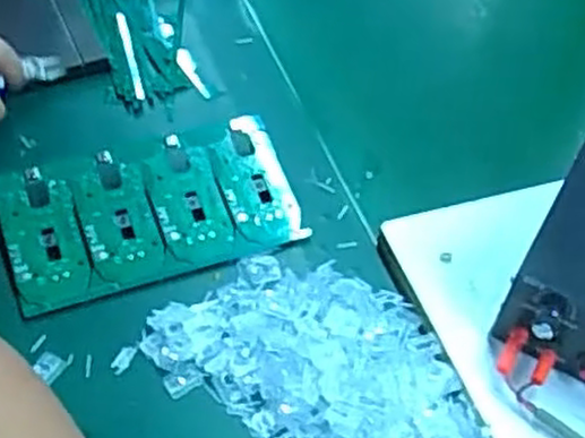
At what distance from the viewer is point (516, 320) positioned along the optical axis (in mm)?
481

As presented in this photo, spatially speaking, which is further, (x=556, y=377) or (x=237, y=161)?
(x=237, y=161)

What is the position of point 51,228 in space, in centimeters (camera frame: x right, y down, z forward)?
(-15.3, 0.6, 53.1)

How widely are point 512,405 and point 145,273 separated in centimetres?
24.1

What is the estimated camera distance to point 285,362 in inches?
18.89

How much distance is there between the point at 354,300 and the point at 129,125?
223mm

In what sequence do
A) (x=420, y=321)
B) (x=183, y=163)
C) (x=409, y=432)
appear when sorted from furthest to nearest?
1. (x=183, y=163)
2. (x=420, y=321)
3. (x=409, y=432)

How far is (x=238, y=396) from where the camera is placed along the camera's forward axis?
478 millimetres

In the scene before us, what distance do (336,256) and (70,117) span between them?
0.225m

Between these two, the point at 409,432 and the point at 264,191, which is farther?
the point at 264,191

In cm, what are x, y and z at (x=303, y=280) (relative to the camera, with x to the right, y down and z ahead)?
(0.7, 3.9, 52.4)

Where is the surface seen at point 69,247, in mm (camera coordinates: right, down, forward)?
(-140, 18, 527)

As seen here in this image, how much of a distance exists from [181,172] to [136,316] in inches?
4.28

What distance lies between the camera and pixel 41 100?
0.614 m

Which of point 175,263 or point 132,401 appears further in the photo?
point 175,263

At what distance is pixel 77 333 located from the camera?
1.632 ft

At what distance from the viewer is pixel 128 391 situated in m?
0.484

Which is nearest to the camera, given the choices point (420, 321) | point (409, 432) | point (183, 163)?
point (409, 432)

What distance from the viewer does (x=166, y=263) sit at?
0.531 meters

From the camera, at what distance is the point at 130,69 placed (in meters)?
0.639

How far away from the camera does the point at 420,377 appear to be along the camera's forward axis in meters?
0.480

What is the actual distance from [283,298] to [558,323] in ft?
0.550

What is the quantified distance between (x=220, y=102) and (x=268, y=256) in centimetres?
14.6
